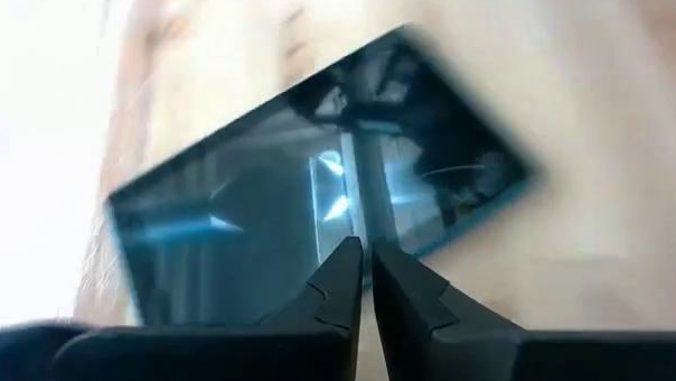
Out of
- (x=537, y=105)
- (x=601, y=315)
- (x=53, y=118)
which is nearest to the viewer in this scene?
(x=601, y=315)

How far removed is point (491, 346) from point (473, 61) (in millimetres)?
192

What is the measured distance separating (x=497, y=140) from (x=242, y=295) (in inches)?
5.79

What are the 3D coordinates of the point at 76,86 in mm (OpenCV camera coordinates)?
(-184, -73, 252)

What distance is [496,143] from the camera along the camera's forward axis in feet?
0.59

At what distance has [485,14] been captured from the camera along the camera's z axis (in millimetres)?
212

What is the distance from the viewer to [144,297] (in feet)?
0.60

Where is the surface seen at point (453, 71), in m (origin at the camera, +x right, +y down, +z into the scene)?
(0.064, -0.066, 0.201)

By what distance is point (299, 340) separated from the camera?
0.111 ft

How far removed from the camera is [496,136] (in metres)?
0.18

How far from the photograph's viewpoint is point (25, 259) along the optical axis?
0.20 meters

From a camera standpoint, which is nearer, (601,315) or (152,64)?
(601,315)

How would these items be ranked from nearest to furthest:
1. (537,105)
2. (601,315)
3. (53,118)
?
(601,315) → (537,105) → (53,118)

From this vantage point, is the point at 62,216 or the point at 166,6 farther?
the point at 166,6

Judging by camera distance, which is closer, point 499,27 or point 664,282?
point 664,282

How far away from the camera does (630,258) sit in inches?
6.01

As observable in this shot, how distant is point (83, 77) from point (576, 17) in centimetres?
31.9

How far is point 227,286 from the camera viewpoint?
6.99 inches

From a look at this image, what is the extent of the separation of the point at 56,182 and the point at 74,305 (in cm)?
8.2

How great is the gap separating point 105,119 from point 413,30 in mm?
204

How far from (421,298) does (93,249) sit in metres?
0.20

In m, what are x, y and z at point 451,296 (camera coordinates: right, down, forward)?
(0.022, 0.020, 0.069)

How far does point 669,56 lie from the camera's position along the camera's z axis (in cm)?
18.1
